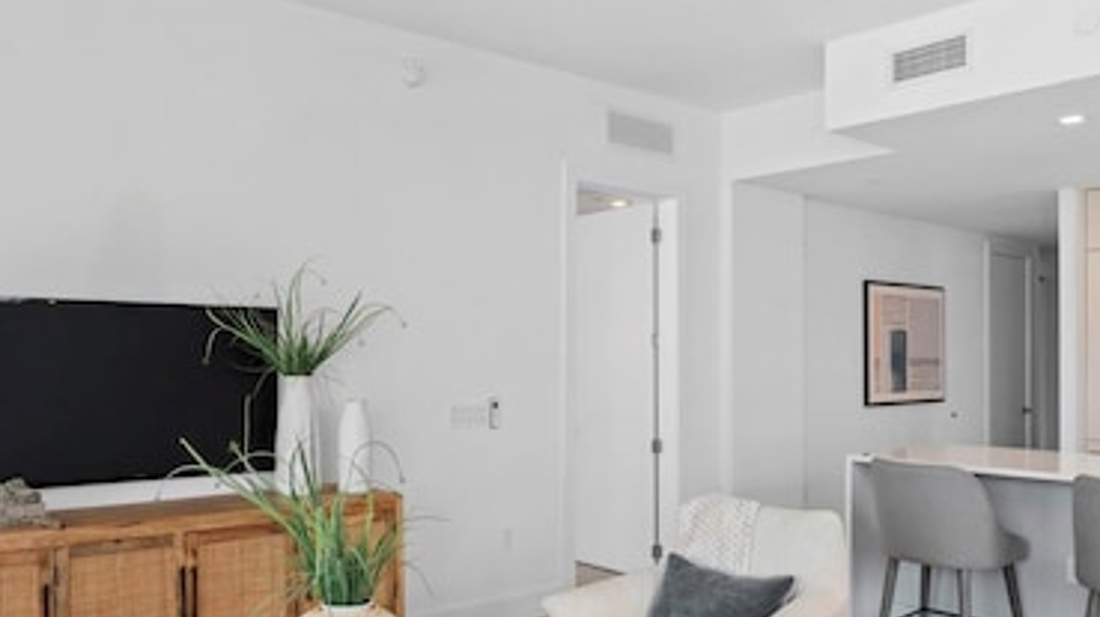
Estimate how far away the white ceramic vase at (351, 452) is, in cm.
383.4
